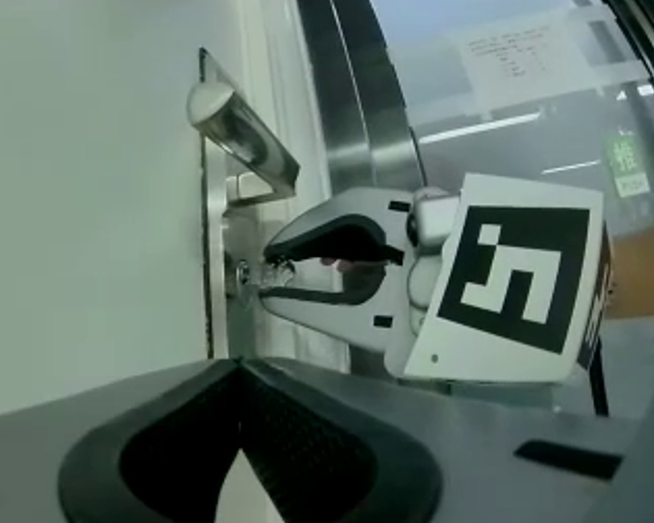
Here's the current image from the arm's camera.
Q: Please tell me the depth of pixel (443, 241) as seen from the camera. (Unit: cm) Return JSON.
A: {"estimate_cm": 15.1}
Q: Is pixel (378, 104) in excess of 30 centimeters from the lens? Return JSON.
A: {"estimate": true}
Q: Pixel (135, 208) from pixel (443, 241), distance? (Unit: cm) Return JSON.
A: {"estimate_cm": 15.6}
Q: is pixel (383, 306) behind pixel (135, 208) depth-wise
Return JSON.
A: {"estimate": true}
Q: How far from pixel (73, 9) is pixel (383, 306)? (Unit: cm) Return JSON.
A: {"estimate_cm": 23.4}
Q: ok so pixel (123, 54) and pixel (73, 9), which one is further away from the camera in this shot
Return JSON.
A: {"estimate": "pixel (123, 54)"}
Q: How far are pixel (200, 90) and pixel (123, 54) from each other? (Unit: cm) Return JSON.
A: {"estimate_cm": 8.0}
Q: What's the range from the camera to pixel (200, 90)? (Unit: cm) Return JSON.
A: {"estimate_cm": 11.3}
